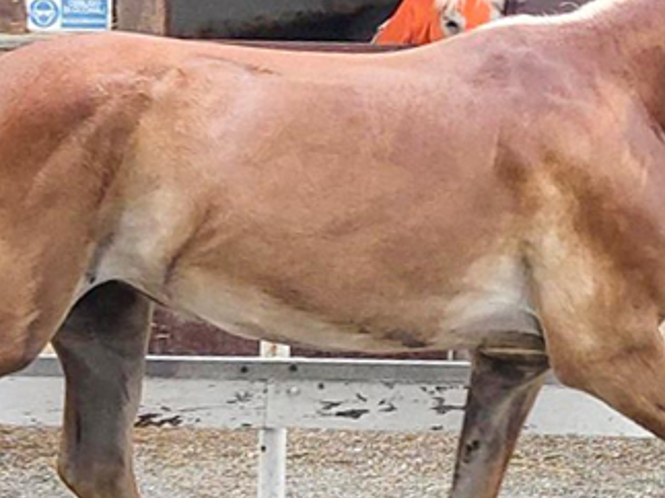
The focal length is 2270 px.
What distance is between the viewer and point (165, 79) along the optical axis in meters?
4.41

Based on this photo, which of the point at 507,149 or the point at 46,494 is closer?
the point at 507,149

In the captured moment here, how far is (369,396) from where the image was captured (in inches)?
196

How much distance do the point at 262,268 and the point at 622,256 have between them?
70 cm

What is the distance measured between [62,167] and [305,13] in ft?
38.1

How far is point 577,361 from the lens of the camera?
4357mm

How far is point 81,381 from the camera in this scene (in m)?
4.78

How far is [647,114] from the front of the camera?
454 centimetres

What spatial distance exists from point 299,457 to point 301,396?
4111mm

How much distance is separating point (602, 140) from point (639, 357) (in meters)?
0.43

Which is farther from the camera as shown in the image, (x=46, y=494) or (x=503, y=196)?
(x=46, y=494)

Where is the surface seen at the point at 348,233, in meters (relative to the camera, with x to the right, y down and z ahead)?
(0.03, -0.03, 4.36)

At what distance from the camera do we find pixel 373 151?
173 inches

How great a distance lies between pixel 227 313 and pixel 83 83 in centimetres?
54

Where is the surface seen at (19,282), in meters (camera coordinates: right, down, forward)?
(-0.59, 0.06, 4.27)

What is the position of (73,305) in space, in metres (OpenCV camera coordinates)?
(-0.51, 0.11, 4.49)

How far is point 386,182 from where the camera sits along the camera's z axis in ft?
14.4

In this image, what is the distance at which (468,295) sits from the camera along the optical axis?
4413 mm

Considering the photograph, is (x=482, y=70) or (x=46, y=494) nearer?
(x=482, y=70)

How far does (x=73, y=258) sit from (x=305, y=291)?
45 centimetres

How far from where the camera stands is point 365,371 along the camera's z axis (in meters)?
4.99
